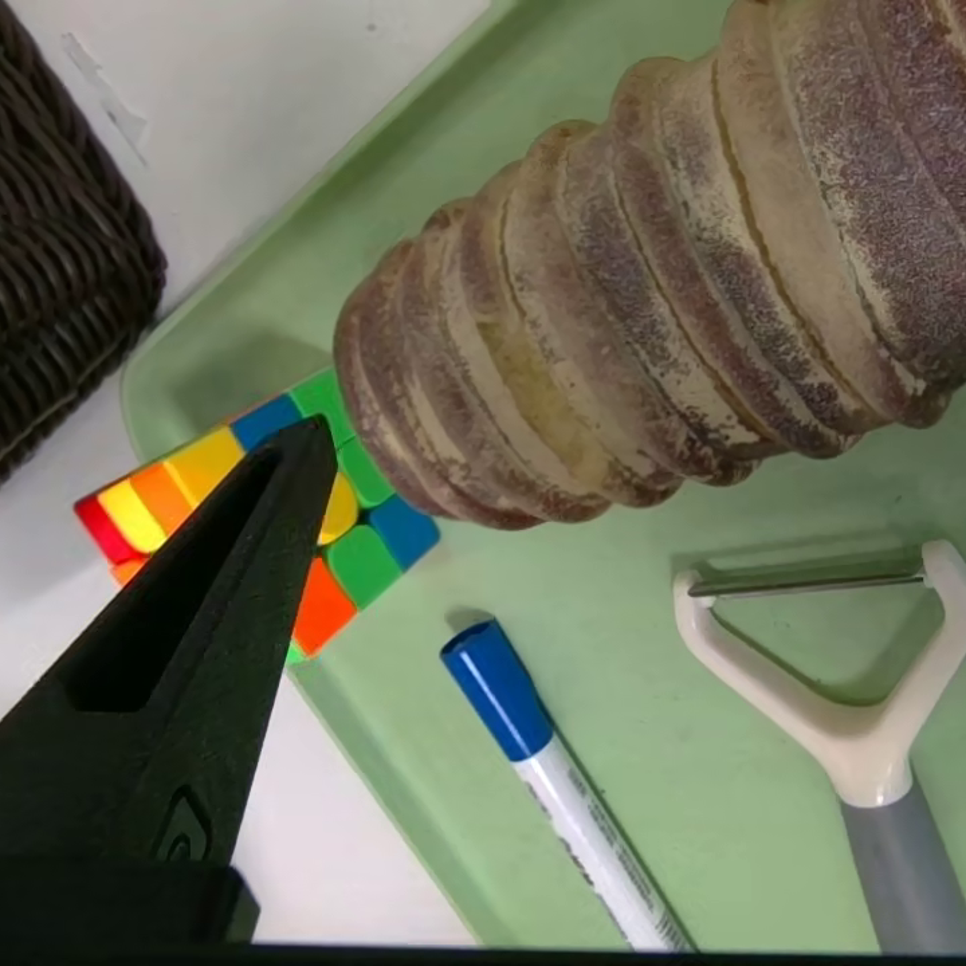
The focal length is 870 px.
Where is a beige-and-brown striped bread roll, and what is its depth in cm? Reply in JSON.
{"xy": [766, 254], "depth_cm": 11.6}
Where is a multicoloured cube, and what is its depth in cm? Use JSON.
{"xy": [365, 537], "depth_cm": 21.9}
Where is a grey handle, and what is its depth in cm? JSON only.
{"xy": [915, 878], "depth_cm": 19.4}
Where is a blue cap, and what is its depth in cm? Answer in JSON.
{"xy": [498, 691], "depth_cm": 24.1}
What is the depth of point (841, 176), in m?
0.108
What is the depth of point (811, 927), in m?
0.240
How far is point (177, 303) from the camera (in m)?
0.251
